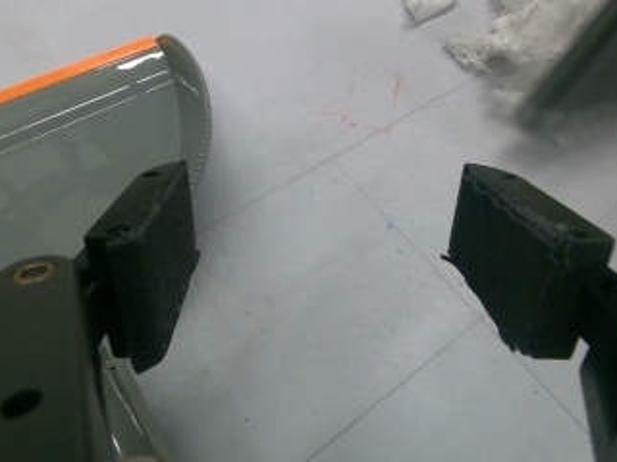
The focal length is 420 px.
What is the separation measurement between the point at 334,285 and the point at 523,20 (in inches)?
7.96

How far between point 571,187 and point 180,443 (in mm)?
190

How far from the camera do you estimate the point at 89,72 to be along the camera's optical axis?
0.210 meters

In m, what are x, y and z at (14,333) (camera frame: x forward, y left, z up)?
(0.060, 0.043, -0.015)

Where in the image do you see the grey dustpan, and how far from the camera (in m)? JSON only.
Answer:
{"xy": [14, 193], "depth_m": 0.176}

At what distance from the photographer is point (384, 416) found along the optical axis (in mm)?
140

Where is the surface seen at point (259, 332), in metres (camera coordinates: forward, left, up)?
(0.154, 0.018, -0.037)

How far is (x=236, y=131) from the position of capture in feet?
0.656

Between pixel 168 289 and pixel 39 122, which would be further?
pixel 39 122

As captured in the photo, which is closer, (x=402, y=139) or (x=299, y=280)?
(x=299, y=280)

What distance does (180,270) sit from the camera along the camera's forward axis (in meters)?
0.097

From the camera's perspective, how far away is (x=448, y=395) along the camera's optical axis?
14.5 cm

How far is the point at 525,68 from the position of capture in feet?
0.738

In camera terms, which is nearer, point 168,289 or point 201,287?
point 168,289

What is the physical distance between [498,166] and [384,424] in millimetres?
125

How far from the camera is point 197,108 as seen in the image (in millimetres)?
195

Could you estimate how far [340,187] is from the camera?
186 millimetres

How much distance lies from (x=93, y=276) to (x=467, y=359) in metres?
0.128
